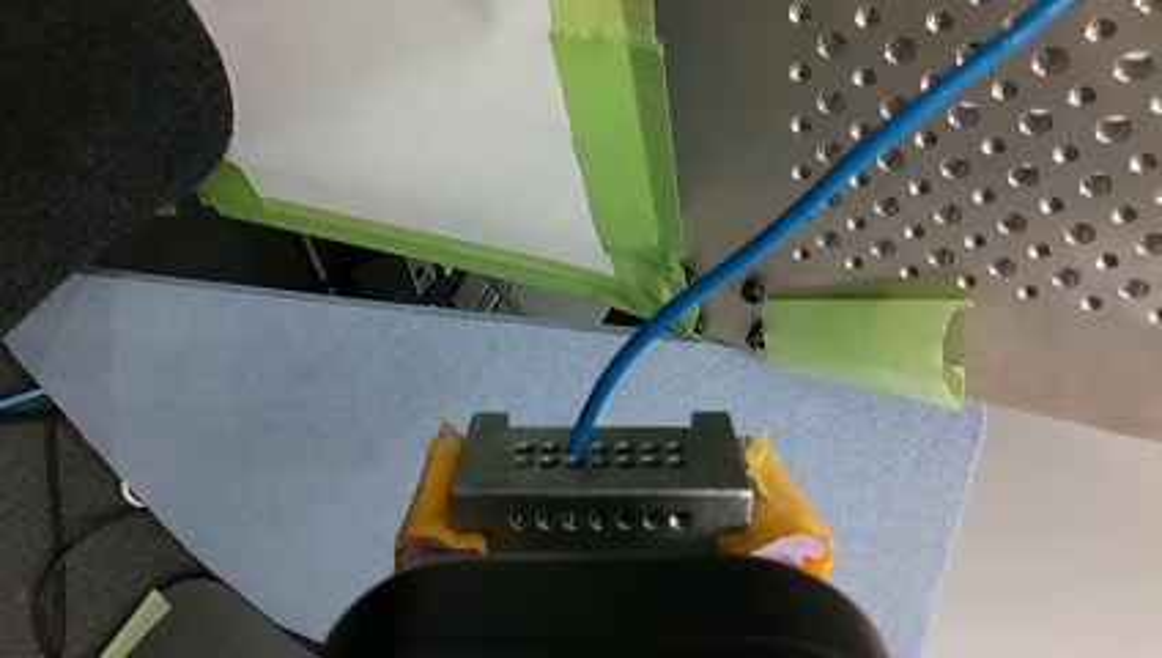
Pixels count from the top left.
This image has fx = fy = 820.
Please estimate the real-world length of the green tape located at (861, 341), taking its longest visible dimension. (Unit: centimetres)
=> 8.0 cm.
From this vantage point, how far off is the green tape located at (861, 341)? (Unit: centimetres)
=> 33.5 cm.
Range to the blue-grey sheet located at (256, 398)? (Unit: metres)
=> 0.546 m.
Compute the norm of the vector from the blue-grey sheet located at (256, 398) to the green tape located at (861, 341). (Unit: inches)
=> 15.5 in.
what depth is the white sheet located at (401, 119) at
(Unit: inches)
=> 14.9 in.
